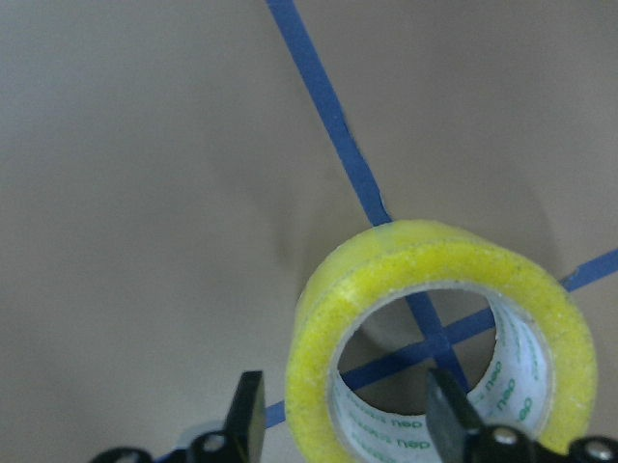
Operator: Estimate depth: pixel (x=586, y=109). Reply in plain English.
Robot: Depth: 7 inches.
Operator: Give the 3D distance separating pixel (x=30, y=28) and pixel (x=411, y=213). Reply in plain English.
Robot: They're about 7 inches apart.
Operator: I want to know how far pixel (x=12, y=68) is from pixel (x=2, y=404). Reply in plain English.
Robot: Roughly 6 inches.
